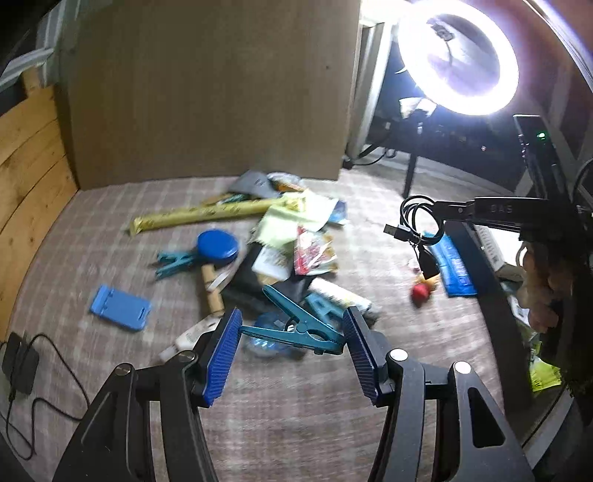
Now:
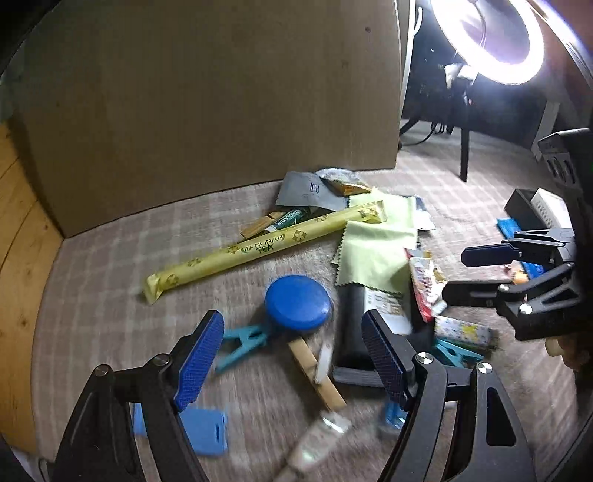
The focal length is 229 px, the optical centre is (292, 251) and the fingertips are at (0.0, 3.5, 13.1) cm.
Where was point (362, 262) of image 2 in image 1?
[269, 231]
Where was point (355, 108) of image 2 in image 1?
[307, 129]
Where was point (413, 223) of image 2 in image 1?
[325, 216]
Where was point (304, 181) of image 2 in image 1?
[254, 177]
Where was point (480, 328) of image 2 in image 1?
[360, 299]
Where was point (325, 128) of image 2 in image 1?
[281, 142]
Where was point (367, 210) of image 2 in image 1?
[290, 202]
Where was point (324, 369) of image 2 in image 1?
[216, 284]
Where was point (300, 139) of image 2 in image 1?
[264, 147]
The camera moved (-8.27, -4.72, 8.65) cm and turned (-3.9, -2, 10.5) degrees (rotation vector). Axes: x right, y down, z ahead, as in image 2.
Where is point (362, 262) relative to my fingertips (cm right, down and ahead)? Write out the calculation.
Same point in image 1: (269, 231)
Lens distortion: small
Corrected for the turn = (269, 231) rotated by (3.9, 2, -10.5) degrees = (272, 219)
Disparity in x = 272 - 362 = -90 px
Pixels from centre = 272 - 292 = -20 px
Depth = (focal length · move right - pixels from centre · move ahead) / disparity = (229 · (-8.27) - (-20) · 8.65) / (-90) = (-1893.83 - (-173)) / (-90) = -1720.83 / (-90) = 19.1 cm
Right of the camera ≈ 6.0 cm
Down from the camera ≈ 1.0 cm
From the fingertips = (right, down, depth) - fingertips = (6.0, 1.0, 19.1) - (0.0, 3.5, 13.1) = (6.0, -2.5, 6.0) cm
Would the fingertips close on that exact spot? no
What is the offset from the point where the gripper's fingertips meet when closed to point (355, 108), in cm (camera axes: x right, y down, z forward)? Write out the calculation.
Same point in image 1: (307, 129)
Lens distortion: too large to triangulate
Depth ≈ 23.5 cm
Right of the camera ≈ 7.8 cm
Down from the camera ≈ -17.7 cm
From the fingertips = (right, down, depth) - fingertips = (7.8, -17.7, 23.5) - (0.0, 3.5, 13.1) = (7.8, -21.2, 10.4) cm
Would the fingertips close on that exact spot? no
